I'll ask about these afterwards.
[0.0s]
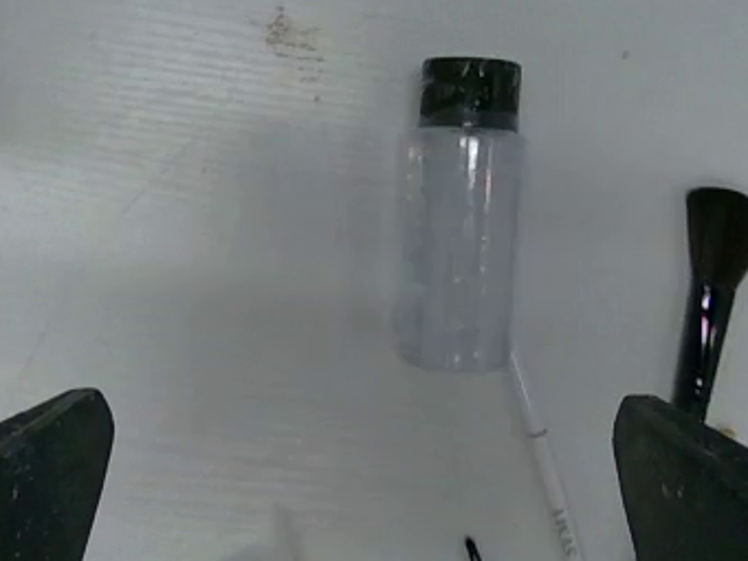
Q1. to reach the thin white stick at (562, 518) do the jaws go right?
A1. yes

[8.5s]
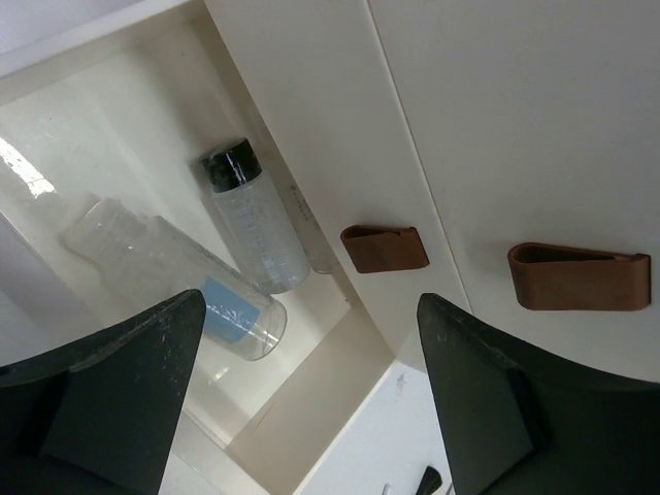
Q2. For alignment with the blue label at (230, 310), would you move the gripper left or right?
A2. Left.

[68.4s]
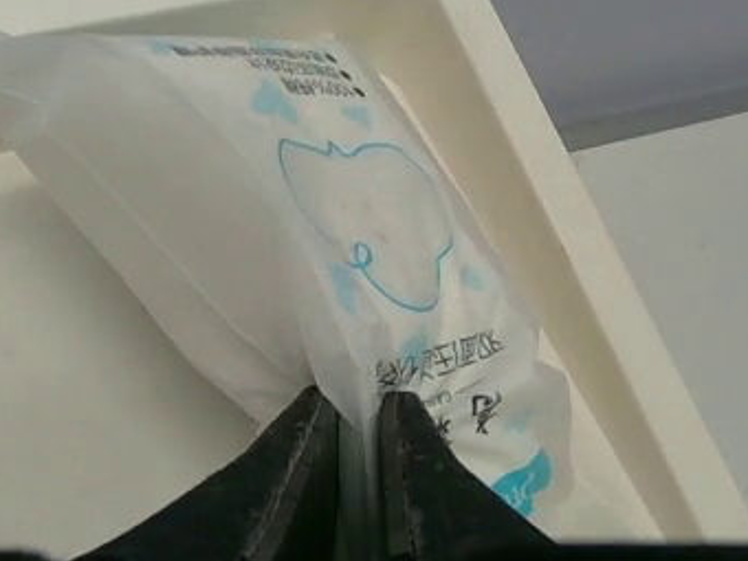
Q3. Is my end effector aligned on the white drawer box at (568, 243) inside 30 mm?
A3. no

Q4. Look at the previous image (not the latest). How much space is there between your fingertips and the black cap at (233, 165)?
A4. The black cap at (233, 165) is 103 mm away.

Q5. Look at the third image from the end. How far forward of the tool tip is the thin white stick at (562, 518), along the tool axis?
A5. 52 mm ahead.

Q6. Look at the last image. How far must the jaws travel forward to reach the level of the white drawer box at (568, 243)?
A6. 62 mm or so.

